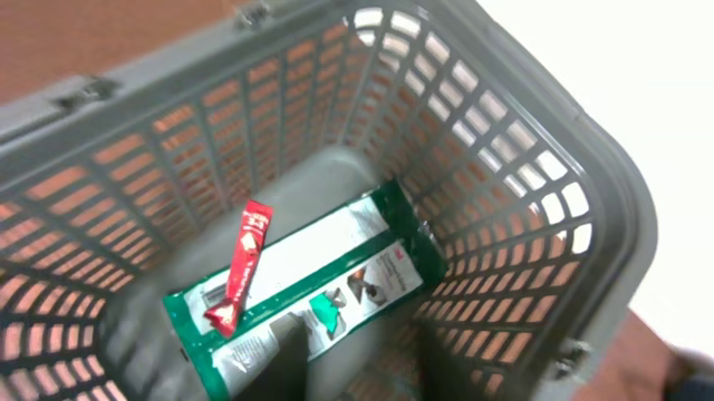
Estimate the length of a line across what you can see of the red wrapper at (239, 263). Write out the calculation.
Physical span ≈ 14.2 cm
Edges: (217, 329), (259, 204)
Span in the image = √((259 − 217)² + (329 − 204)²) = 132 px
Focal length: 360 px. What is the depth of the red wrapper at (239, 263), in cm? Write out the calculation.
Distance = focal length × physical span ÷ span in the image = 360 × 14.2 ÷ 132 = 38.7 cm
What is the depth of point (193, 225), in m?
0.368
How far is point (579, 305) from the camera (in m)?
0.226
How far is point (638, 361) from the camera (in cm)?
53.7
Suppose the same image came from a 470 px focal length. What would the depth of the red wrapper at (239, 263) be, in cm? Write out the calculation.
Distance = focal length × physical span ÷ span in the image = 470 × 14.2 ÷ 132 = 50.6 cm
